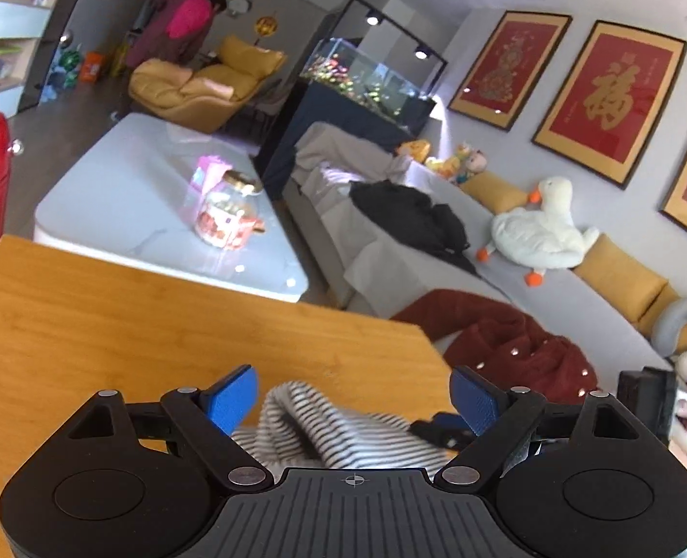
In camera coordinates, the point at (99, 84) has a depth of 3122 mm.
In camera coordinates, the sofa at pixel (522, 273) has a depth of 1467 mm.
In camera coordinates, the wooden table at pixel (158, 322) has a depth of 296 mm.
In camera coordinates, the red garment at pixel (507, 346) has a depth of 838 mm.
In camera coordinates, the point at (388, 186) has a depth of 1623 mm.
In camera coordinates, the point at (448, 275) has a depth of 1288 mm.
